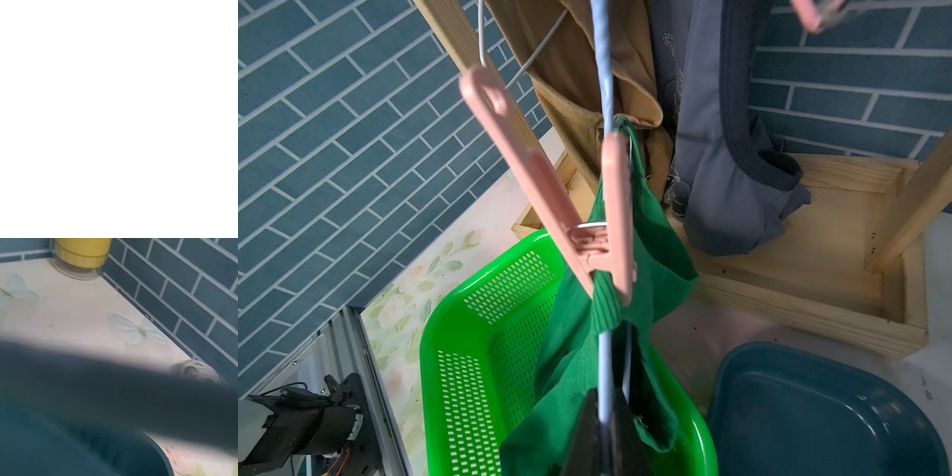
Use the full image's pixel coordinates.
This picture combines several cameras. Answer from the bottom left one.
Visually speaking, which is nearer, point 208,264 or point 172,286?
point 208,264

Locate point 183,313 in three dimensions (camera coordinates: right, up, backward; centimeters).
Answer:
(12.0, 7.2, -56.2)

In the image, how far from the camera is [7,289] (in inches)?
18.66

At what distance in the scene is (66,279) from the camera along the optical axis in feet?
1.797

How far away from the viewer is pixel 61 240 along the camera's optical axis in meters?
0.539

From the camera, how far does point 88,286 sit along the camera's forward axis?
21.77 inches

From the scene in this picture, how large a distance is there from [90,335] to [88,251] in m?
0.174

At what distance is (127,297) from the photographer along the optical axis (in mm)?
655

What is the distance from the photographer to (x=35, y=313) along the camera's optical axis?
0.450 m

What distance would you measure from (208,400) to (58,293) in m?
0.451

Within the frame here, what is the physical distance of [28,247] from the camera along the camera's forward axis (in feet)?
1.890

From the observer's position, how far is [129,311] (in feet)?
1.747

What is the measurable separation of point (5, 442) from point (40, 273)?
0.353 meters

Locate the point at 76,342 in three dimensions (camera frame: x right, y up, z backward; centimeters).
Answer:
(-6.8, 1.8, -42.6)

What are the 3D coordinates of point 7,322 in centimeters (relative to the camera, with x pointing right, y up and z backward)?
(-17.0, 4.6, -41.4)

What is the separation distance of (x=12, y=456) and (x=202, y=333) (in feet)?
1.335

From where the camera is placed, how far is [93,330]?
1.511ft

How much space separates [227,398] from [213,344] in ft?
1.489

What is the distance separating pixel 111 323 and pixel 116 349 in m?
0.062
